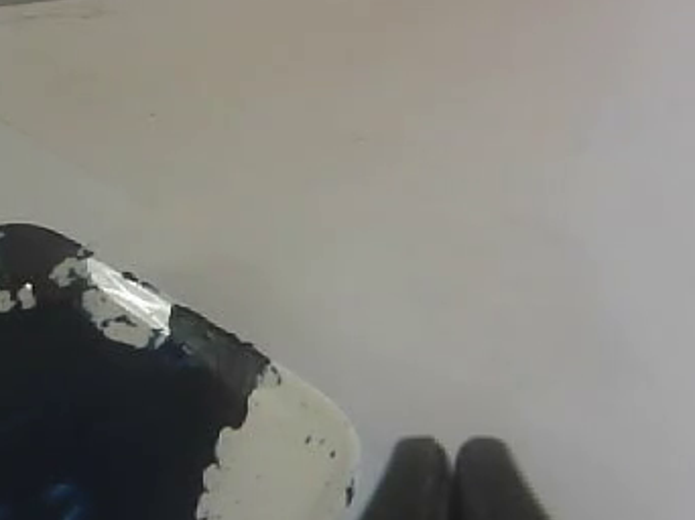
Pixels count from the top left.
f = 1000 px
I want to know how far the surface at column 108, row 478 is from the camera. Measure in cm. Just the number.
34.0
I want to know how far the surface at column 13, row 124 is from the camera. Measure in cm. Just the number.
57.4
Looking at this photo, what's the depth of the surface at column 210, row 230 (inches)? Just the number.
18.2
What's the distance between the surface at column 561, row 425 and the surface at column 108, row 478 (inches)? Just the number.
6.0
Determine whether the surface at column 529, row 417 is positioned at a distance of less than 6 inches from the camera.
No
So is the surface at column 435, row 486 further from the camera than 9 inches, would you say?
No
